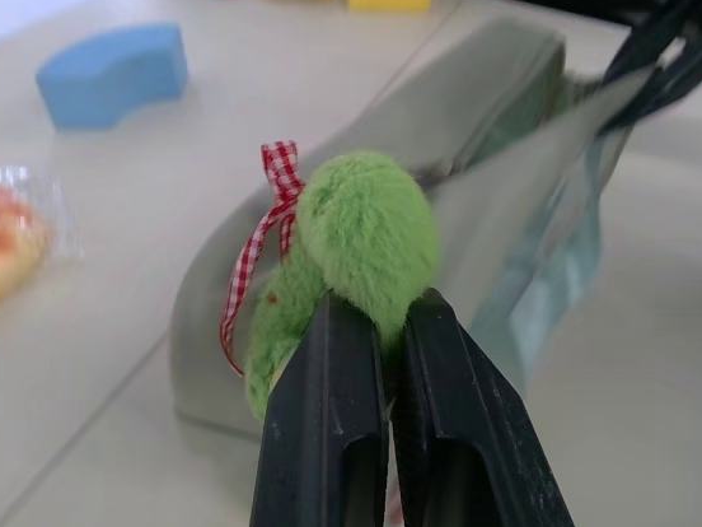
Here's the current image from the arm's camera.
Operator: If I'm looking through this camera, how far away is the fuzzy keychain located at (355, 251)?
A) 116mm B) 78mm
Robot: B)
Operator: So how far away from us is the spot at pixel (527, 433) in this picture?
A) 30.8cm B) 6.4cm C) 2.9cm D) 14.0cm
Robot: B)
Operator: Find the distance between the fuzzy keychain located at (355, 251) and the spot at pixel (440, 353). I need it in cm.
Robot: 2.0cm
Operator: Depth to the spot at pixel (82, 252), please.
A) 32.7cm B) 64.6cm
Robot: A)
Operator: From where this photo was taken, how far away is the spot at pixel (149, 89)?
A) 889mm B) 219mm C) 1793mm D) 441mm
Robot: D)
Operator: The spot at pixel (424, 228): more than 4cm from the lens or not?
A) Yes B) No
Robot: A)
